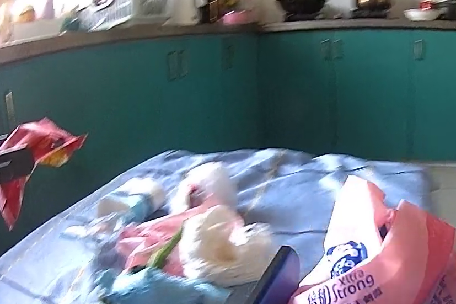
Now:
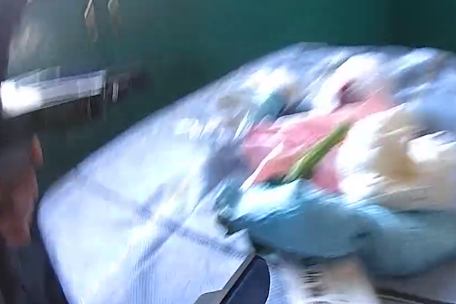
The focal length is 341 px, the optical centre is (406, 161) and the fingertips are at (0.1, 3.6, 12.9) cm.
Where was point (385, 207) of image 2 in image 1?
[211, 284]
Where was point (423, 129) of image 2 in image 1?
[240, 222]
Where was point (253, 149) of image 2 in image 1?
[124, 247]
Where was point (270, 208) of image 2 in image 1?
[130, 286]
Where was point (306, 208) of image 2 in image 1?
[155, 285]
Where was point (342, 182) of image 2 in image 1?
[184, 268]
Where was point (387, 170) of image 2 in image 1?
[210, 256]
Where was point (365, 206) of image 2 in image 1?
[197, 284]
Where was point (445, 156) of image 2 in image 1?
[251, 242]
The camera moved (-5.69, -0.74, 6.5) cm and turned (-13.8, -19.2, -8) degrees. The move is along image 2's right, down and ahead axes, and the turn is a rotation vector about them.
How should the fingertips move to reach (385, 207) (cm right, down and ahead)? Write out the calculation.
Same point in image 1: (211, 284)
Lens distortion: too large to triangulate
Depth by eye ≈ 18.8 cm
Right of the camera = (x - centre x) · depth / focal length = (385 - 406) · 18.8 / 341 = -1.2 cm
Down from the camera = (y - centre y) · depth / focal length = (207 - 161) · 18.8 / 341 = 2.5 cm
From the fingertips = (right, down, depth) - fingertips = (-1.2, 2.5, 18.8) - (0.1, 3.6, 12.9) = (-1.3, -1.1, 5.9) cm
Between the fingers? no
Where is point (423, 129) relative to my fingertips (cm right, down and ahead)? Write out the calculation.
Same point in image 1: (240, 222)
Lens distortion: too large to triangulate
Depth by eye ≈ 33.4 cm
Right of the camera = (x - centre x) · depth / focal length = (423 - 406) · 33.4 / 341 = 1.7 cm
Down from the camera = (y - centre y) · depth / focal length = (129 - 161) · 33.4 / 341 = -3.1 cm
From the fingertips = (right, down, depth) - fingertips = (1.7, -3.1, 33.4) - (0.1, 3.6, 12.9) = (1.6, -6.7, 20.5) cm
Between the fingers? no
